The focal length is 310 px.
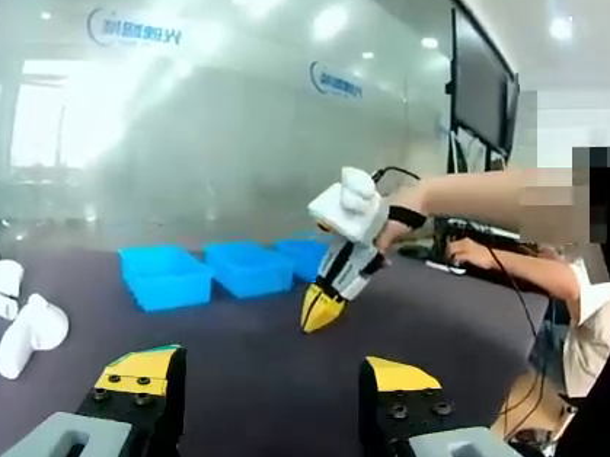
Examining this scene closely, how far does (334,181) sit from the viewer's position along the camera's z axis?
1010mm

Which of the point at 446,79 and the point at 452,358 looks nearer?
the point at 452,358

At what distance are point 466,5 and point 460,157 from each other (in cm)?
156.8

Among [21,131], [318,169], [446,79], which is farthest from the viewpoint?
[446,79]

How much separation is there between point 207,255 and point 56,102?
482 mm

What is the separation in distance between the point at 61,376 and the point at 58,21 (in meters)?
0.709

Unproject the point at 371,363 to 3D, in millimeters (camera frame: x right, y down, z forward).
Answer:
(25, 48, 102)

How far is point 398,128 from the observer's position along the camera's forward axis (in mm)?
1187

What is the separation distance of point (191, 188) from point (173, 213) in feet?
0.244

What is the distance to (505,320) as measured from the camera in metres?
0.460

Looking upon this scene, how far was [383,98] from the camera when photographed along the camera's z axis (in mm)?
1097

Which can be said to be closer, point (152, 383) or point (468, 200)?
point (152, 383)

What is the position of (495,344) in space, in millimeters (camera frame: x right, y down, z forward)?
(296, 175, 382)

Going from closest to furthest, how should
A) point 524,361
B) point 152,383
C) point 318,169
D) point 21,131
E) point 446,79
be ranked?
point 152,383, point 524,361, point 21,131, point 318,169, point 446,79

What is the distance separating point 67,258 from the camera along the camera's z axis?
51.5 centimetres

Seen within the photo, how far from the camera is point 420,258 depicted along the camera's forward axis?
0.882 m

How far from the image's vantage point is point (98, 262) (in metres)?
0.535

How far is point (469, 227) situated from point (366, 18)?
847 millimetres

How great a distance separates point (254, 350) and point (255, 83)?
680 mm

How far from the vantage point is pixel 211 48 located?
656 mm

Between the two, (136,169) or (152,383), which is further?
(136,169)

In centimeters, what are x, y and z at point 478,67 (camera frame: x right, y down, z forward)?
(58.6, -52.1, 79.8)

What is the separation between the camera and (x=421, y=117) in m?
1.289
